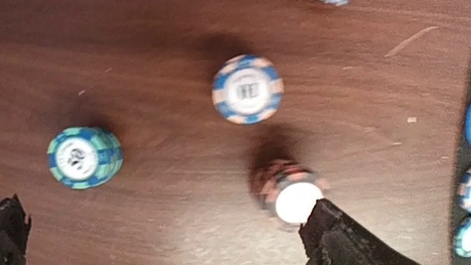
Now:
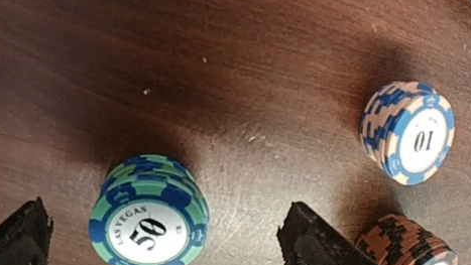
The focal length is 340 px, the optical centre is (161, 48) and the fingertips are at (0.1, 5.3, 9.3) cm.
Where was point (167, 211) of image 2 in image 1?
[84, 143]
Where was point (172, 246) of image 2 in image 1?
[90, 166]
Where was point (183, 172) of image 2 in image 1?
[105, 133]
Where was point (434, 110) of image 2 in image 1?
[247, 69]
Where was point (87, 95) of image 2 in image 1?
[53, 100]
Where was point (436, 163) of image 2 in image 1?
[270, 106]
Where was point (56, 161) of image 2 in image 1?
[43, 141]
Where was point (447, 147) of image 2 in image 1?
[277, 94]
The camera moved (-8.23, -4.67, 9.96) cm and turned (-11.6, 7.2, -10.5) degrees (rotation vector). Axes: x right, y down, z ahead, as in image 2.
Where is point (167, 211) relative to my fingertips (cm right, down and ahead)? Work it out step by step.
Same point in image 1: (84, 143)
Lens distortion: large, but it mostly cancels out here
Corrected for the turn = (84, 143) rotated by (11.6, -7.2, 10.5) degrees = (31, 55)
Shift in y = 55 - 211 = -156 px
Pixels from centre = 55 - 48 = 7 px
Depth = (focal length * move down - pixels from centre * move ahead) / shift = (340 * (-4.67) - 7 * 9.96) / (-156) = (-1587.8 - 69.72) / (-156) = -1657.52 / (-156) = 10.6 cm
Right of the camera: about 0.2 cm
Down from the camera: about 5.5 cm
Offset = (right, down, depth) - fingertips = (0.2, 5.5, 10.6) - (0.1, 5.3, 9.3) = (0.1, 0.2, 1.3) cm
Would closing now pinch that exact spot? maybe
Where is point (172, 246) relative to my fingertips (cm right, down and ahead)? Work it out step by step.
Same point in image 1: (90, 166)
Lens distortion: too large to triangulate
Depth: about 10.2 cm
Right of the camera: about 0.4 cm
Down from the camera: about 6.7 cm
Offset = (right, down, depth) - fingertips = (0.4, 6.7, 10.2) - (0.1, 5.3, 9.3) = (0.3, 1.4, 0.9) cm
Would closing now pinch that exact spot? maybe
